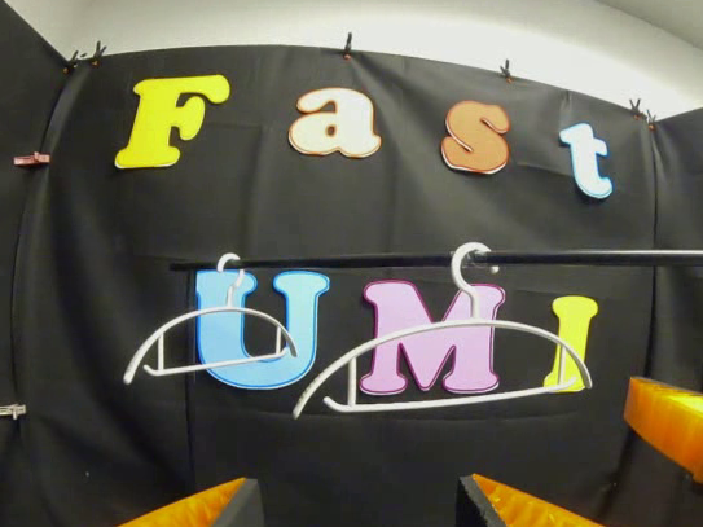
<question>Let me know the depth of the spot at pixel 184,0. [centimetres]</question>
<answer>111.2</answer>
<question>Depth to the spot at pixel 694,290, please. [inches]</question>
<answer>38.6</answer>
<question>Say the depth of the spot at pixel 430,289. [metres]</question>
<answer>1.016</answer>
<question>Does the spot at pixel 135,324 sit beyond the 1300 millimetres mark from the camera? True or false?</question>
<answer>false</answer>
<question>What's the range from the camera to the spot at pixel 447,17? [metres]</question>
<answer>1.248</answer>
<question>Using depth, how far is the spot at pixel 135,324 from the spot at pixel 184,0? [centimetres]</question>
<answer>126.9</answer>
